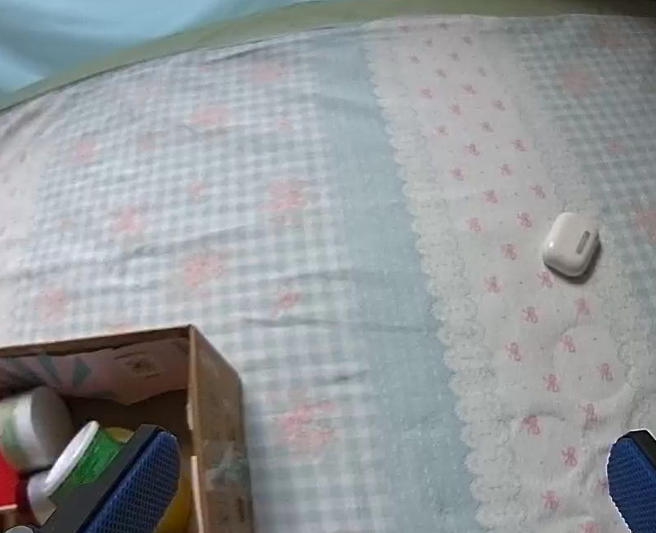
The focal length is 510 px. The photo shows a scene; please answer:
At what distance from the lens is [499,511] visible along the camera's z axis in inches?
12.56

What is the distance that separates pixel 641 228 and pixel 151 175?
0.500 meters

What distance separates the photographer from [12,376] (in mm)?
363

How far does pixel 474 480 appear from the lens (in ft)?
1.098

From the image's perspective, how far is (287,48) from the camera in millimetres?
600

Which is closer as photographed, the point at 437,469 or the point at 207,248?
the point at 437,469

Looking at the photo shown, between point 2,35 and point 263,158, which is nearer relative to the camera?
point 263,158

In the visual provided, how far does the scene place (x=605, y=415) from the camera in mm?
337

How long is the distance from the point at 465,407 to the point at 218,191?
31.0 cm

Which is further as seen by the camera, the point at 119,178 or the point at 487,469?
the point at 119,178

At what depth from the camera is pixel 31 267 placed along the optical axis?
49.0 centimetres

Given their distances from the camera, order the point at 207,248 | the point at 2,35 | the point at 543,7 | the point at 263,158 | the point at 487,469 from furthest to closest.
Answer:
the point at 2,35, the point at 543,7, the point at 263,158, the point at 207,248, the point at 487,469

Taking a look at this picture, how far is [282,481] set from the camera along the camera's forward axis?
0.355 meters

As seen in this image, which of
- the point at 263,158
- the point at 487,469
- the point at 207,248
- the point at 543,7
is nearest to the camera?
the point at 487,469

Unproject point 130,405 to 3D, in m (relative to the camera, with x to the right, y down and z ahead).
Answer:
(-0.168, 0.113, 0.396)

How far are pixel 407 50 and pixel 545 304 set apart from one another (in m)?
0.352

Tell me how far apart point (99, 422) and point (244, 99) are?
376 millimetres

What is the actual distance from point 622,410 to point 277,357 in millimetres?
277

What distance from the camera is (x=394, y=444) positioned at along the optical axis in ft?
1.175

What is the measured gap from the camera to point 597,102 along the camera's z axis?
1.642 feet

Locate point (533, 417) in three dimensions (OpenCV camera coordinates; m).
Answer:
(0.152, 0.113, 0.349)

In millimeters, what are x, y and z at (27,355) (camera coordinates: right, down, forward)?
(-230, 63, 337)

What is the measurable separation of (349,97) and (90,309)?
34.7 cm
